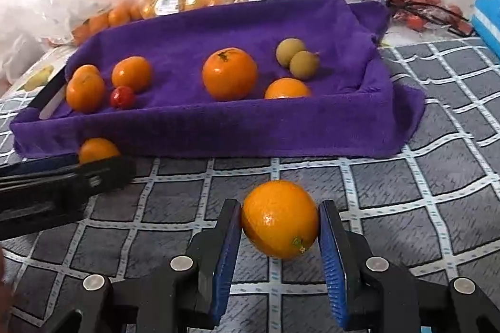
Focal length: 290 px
Q: Drag the purple towel-lined tray @ [357, 113] horizontally toward the nearest side edge of the frame. Which of its sides is at the back, left or right?
A: Left.
Q: Which would a lidar pulse from the camera bounce back from later: the larger orange @ [280, 216] or the small red fruit @ [121, 98]?
A: The small red fruit.
Q: To set a block down between the larger orange @ [280, 216] and the small red fruit @ [121, 98] in the image, which side of the small red fruit @ [121, 98] should it go on, left or right?
A: Right.
Q: If something is placed just left of the small red fruit @ [121, 98] in the picture, is it on the side of the small red fruit @ [121, 98] that faces the larger orange @ [280, 216]?
A: No.
Q: If a depth cutoff kept only the closer of the small red fruit @ [121, 98] and the larger orange @ [280, 216], would the small red fruit @ [121, 98] be cut out?
A: Yes.
